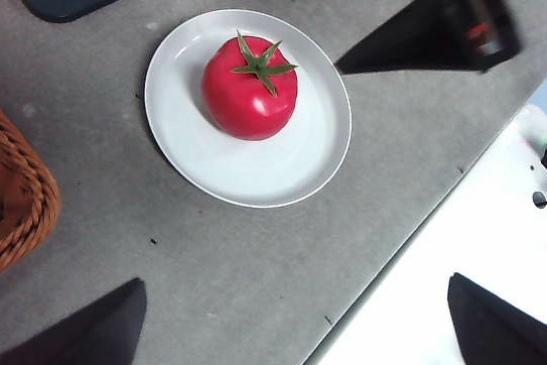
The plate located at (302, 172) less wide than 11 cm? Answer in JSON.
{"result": false}
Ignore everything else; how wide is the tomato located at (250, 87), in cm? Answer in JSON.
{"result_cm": 7.8}
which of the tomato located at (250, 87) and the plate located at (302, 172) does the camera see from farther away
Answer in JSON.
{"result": "plate"}
